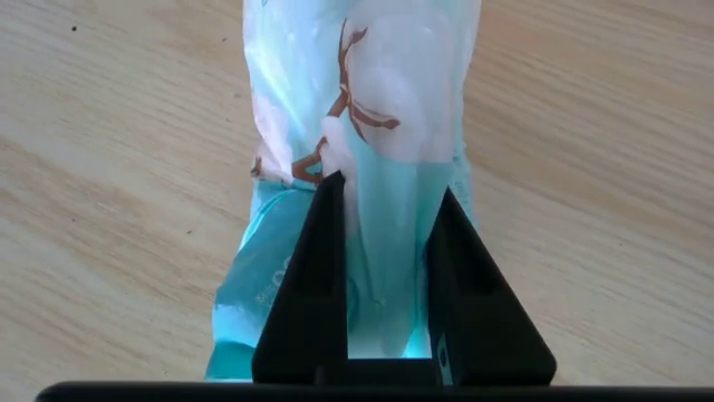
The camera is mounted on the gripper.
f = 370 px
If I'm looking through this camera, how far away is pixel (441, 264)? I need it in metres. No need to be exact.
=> About 0.09 metres.
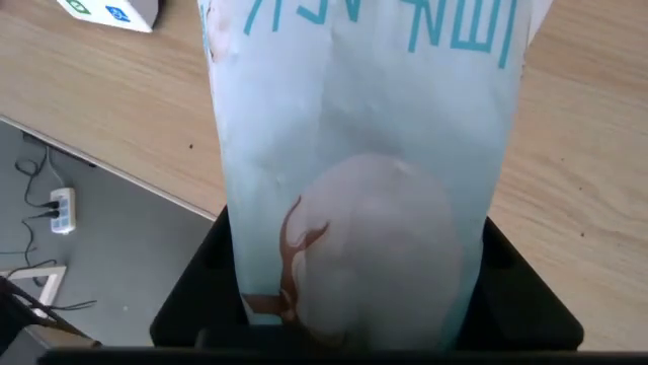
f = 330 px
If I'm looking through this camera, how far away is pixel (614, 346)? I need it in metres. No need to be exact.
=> About 0.22 metres.
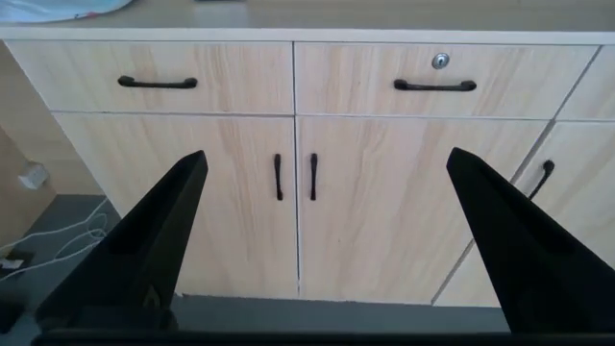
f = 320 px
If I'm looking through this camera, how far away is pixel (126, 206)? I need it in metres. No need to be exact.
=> About 0.69 metres.
